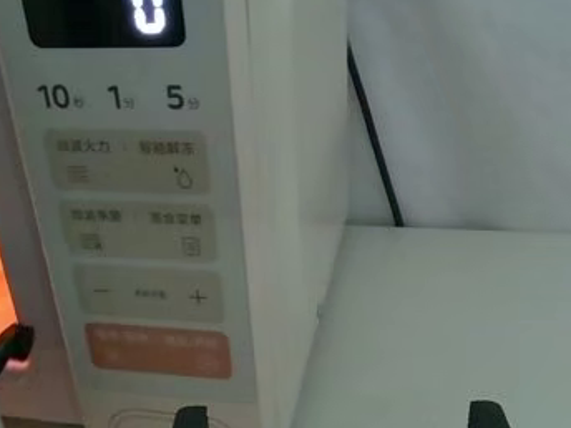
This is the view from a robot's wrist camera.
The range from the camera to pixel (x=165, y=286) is 10 inches.
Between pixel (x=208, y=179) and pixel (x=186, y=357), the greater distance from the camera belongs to pixel (x=186, y=357).
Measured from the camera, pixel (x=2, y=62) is 9 inches away.
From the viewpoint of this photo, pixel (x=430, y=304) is 17 inches away.
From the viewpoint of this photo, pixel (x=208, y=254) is 9 inches away.
